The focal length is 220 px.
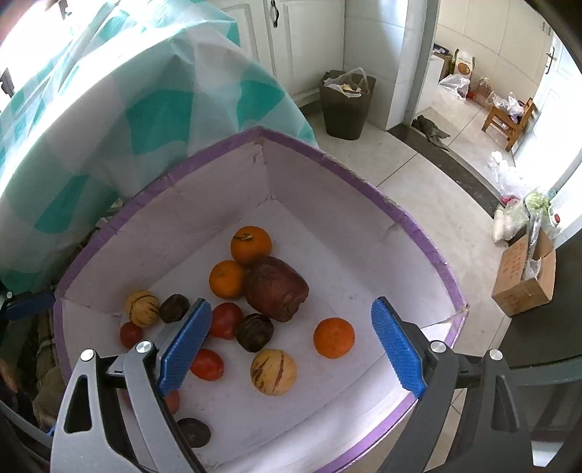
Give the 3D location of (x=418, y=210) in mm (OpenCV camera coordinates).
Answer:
(509, -123, 789)

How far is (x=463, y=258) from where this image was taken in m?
0.68

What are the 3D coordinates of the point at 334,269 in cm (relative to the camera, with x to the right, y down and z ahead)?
(4.8, 3.1, 24.6)

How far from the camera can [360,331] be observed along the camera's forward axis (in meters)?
0.21

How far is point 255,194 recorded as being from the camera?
272mm

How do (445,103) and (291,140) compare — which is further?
(445,103)

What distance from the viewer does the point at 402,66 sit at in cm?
68.3

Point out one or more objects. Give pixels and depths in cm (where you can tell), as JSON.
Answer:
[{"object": "big dark red apple", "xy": [276, 289], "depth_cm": 19.2}, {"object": "cardboard box", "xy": [524, 280]}, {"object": "dark bin", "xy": [346, 106], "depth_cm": 81.2}]

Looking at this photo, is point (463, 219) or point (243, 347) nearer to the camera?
point (243, 347)

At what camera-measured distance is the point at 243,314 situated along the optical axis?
0.23 m

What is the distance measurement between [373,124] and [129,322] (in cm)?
129.7

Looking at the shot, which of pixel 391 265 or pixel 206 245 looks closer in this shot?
pixel 391 265

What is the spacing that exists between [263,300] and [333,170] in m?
0.13

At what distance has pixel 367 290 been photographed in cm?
23.1

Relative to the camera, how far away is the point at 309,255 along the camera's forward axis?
0.26 metres

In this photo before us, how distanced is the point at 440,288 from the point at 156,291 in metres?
0.30

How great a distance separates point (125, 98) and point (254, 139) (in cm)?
13.5

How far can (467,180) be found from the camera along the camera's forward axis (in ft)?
2.82
